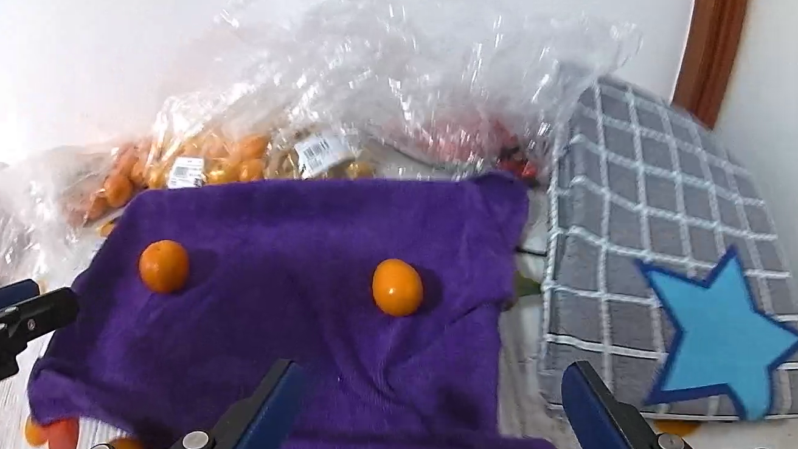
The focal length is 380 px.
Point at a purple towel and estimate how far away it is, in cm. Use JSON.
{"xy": [400, 408], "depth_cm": 19.5}
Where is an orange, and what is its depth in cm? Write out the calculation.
Pixel: (396, 285)
Edge pixels: (397, 259), (397, 316)
Size in the image = 316 - 259 = 57 px
Actual size ≈ 3.5 cm
Distance from the camera = focal length * actual size / size in the image = 380 * 3.5 / 57 = 23.3 cm
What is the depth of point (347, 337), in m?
0.229
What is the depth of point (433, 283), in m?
0.259
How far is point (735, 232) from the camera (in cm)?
25.4
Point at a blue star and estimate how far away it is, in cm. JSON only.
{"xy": [728, 348], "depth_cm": 19.6}
